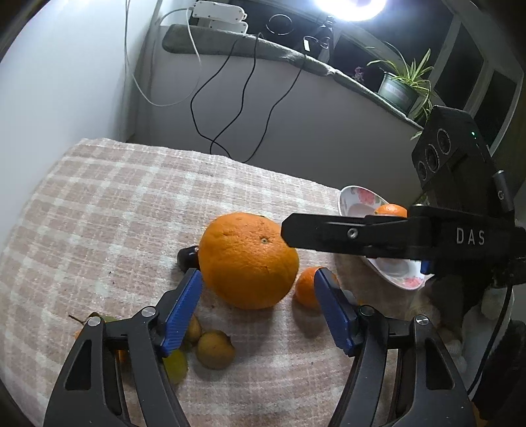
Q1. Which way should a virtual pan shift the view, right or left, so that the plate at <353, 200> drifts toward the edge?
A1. left

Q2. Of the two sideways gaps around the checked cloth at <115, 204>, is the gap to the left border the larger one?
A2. no

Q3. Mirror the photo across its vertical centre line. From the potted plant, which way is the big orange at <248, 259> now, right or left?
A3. right

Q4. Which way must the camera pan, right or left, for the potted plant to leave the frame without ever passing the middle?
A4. left

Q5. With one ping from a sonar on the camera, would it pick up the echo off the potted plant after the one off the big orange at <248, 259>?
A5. yes

